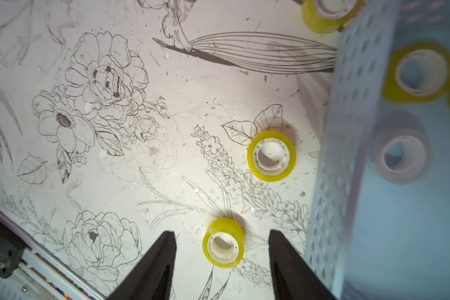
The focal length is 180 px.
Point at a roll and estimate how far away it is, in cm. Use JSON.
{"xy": [225, 237], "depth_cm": 21.8}
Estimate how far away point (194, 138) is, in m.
0.206
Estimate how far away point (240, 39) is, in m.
0.182
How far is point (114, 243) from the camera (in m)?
0.248
